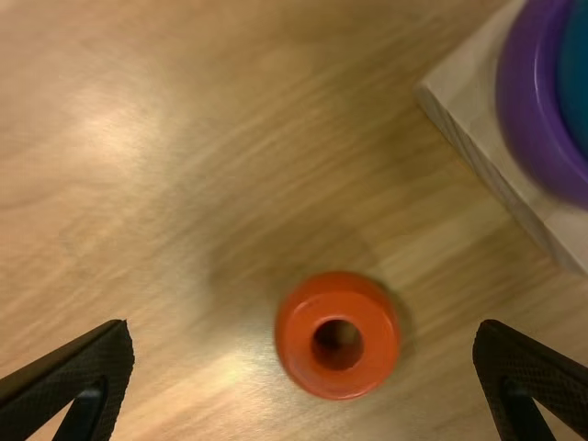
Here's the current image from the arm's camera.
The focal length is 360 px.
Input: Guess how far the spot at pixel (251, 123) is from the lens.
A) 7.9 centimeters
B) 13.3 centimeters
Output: B)
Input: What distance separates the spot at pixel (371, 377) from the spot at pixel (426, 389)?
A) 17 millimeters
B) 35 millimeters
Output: B)
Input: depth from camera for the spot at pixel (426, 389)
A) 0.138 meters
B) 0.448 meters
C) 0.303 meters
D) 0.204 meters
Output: A)
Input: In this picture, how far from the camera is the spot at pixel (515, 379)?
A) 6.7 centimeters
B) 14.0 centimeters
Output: A)
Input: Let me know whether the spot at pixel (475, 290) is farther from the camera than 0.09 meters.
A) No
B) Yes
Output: B)
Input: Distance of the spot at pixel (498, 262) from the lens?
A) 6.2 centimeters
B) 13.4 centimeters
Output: B)
